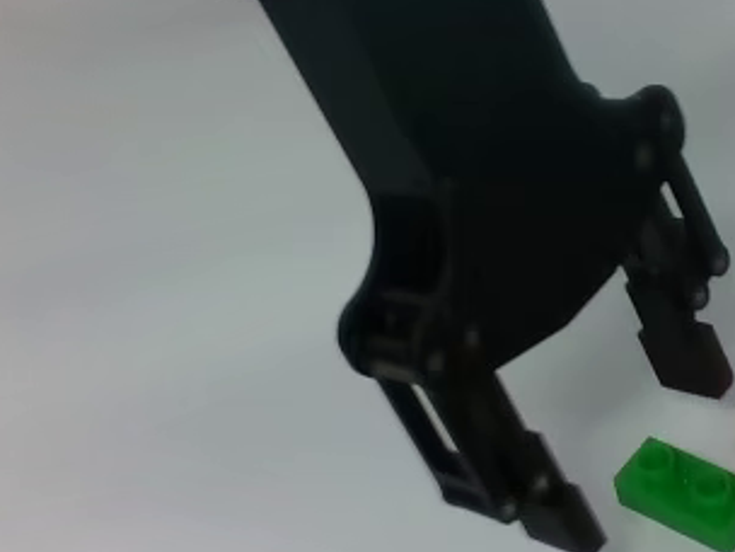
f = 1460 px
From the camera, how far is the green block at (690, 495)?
Estimated at 33.1 centimeters.
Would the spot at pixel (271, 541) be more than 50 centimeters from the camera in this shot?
No.
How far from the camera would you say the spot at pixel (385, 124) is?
Close to 26.0 centimeters.
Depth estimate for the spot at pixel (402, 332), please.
Somewhere near 27.6 centimeters.
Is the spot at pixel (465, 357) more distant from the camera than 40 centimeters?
No.
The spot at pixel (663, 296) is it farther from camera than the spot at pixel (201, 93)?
No.
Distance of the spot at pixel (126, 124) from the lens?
Around 54.2 centimeters.
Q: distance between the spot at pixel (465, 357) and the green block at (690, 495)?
~8.5 centimeters
